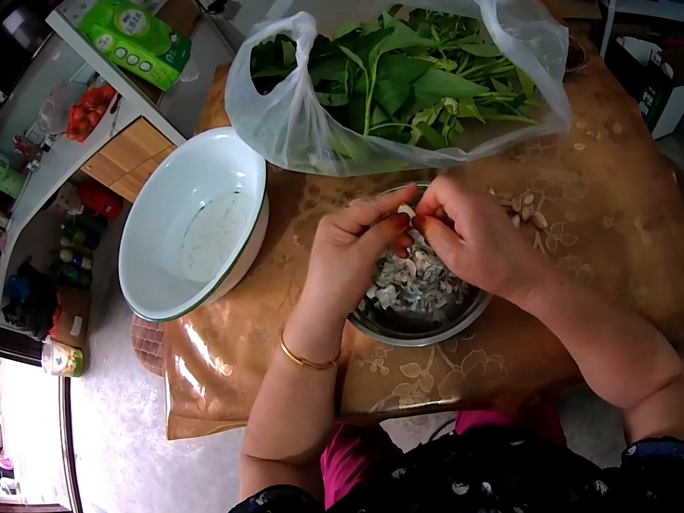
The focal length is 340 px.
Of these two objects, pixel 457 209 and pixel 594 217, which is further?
pixel 594 217

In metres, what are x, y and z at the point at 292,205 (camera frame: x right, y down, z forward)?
(-0.073, -0.074, 0.493)

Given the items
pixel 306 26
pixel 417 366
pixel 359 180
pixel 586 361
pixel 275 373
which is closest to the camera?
pixel 306 26

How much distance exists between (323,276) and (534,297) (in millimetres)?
172

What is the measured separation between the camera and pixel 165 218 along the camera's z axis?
0.540 m

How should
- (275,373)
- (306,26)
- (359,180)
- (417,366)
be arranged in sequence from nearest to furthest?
(306,26)
(275,373)
(417,366)
(359,180)

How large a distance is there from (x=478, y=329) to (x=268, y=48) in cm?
42.1

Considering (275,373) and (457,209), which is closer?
(457,209)

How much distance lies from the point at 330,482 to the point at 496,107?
66.8 centimetres

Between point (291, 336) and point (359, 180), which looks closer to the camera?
point (291, 336)

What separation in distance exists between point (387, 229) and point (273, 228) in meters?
0.241

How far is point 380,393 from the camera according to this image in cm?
35.5

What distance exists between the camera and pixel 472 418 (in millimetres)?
473

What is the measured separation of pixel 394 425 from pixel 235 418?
0.786 m

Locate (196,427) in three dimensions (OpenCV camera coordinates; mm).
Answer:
(-225, 250, 438)

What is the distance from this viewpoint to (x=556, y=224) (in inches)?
13.79

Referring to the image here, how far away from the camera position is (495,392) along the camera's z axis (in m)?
0.311

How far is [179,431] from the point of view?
0.447 metres

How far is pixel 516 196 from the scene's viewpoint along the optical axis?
372mm

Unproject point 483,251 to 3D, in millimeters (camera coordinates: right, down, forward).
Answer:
(105, -5, 240)

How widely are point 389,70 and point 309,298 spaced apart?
243 mm

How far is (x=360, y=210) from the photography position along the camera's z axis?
28.7 centimetres

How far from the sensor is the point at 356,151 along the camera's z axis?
0.306 m
